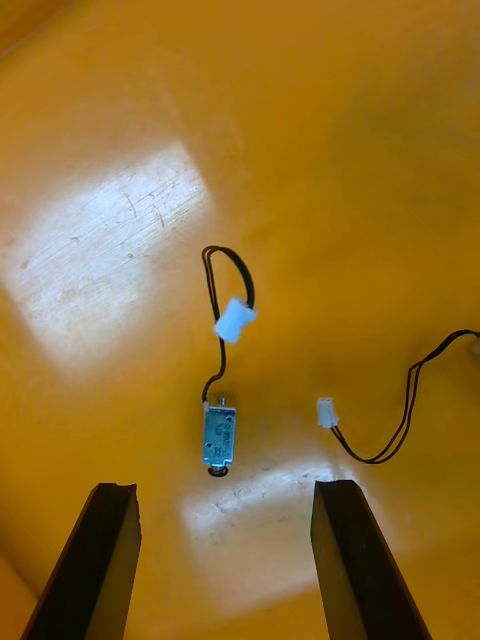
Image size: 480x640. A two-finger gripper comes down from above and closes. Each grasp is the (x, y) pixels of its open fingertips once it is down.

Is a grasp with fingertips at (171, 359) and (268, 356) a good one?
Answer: No

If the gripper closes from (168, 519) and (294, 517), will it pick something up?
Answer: No

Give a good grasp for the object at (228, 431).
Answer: [[174, 418], [267, 421]]

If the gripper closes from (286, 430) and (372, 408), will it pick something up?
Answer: Yes

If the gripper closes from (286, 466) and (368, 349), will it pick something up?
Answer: Yes

